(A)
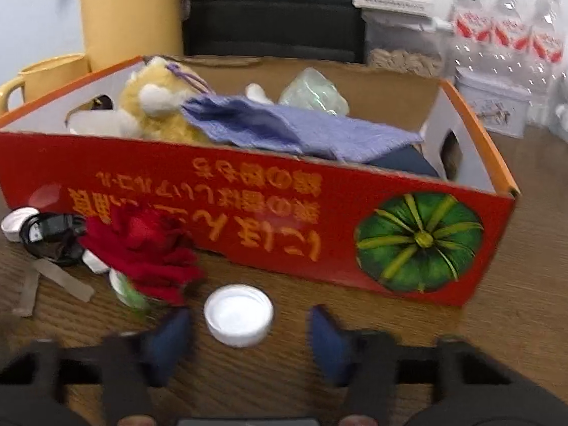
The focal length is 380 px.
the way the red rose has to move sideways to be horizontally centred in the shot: right.
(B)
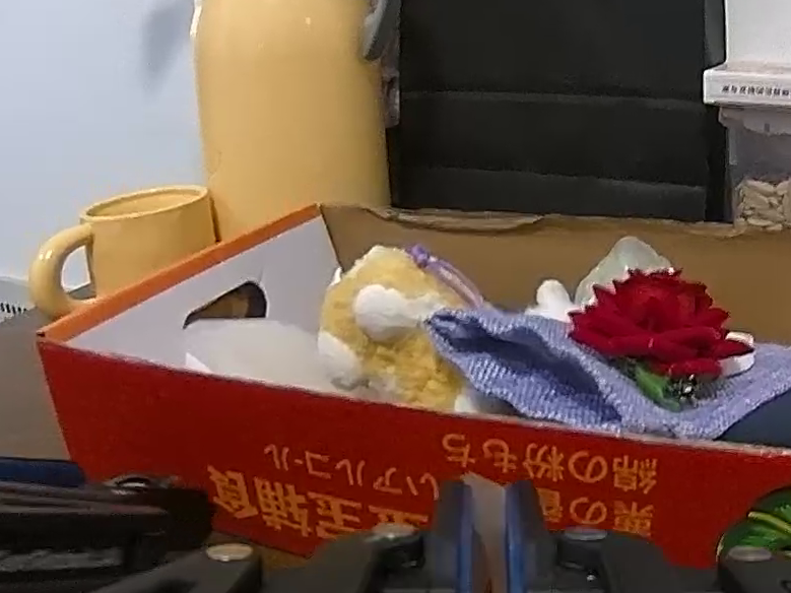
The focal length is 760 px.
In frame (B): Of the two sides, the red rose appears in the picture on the right.
